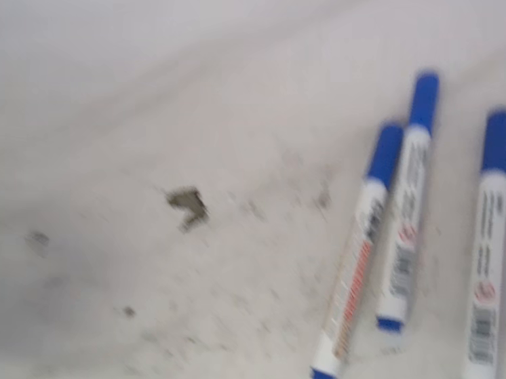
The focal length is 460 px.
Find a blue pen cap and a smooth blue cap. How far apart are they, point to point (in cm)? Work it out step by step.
Blue pen cap: pixel (498, 144), depth ~ 23.3 cm
Smooth blue cap: pixel (380, 172), depth ~ 24.9 cm
Offset in the image plane ~ 5.7 cm
Depth offset = 24.9 - 23.3 = 1.6 cm
Total distance = sqrt(offset in the image plane**2 + depth offset**2) = sqrt(5.7**2 + 1.6**2) = 5.9 cm
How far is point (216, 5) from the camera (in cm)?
34.0
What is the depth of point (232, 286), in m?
0.27
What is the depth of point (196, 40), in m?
0.34
